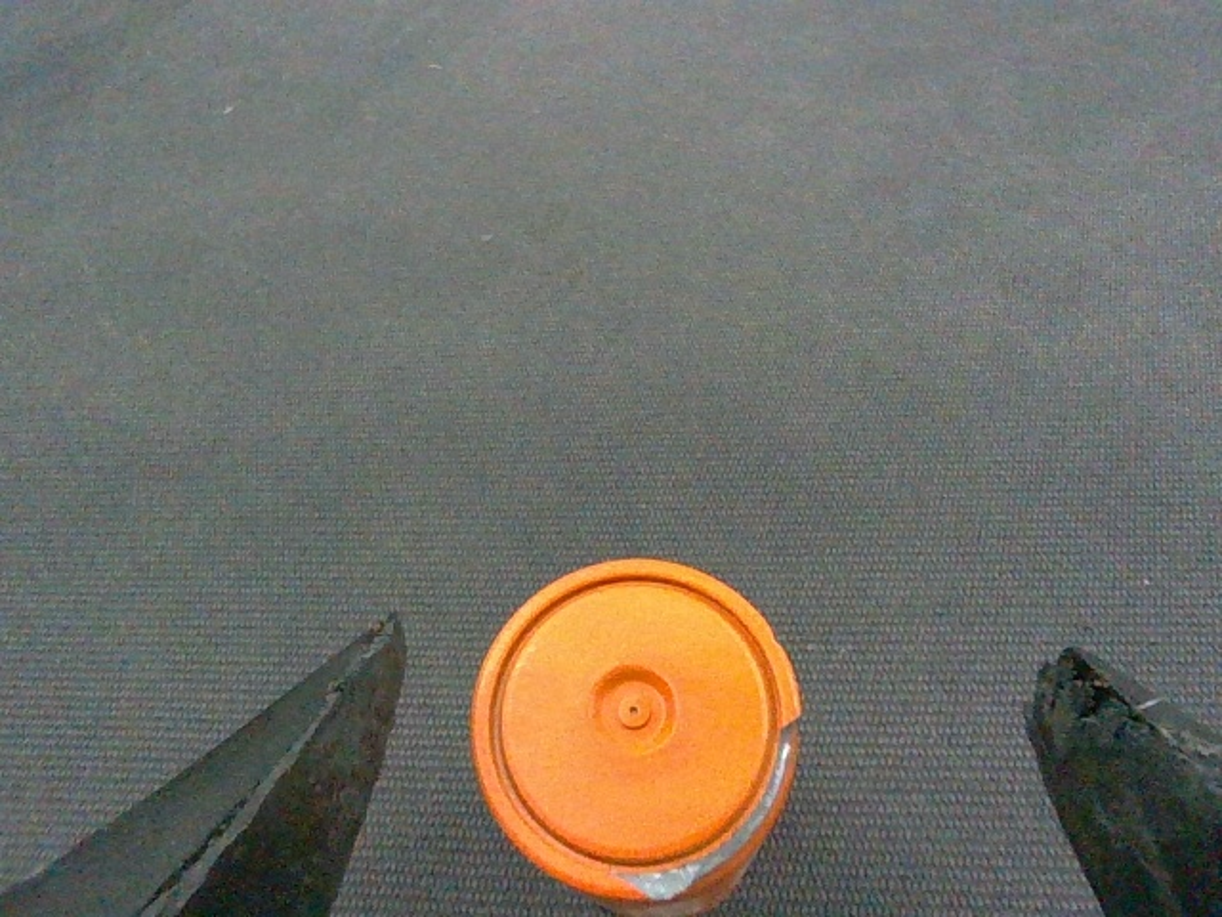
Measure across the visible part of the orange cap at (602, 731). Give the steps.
Actual size ≈ 4.2 cm
Endpoints: (474, 731), (793, 731)
Apparent size = 793 - 474 = 319 px
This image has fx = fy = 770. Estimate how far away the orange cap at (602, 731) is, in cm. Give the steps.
Distance from the camera = focal length * actual size / apparent size = 770 * 4.2 / 319 = 10.1 cm
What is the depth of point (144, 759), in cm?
18.7
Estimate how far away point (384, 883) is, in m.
0.166
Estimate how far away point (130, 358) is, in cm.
27.6
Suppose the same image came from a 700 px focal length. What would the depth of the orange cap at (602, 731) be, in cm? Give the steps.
Distance from the camera = focal length * actual size / apparent size = 700 * 4.2 / 319 = 9.2 cm
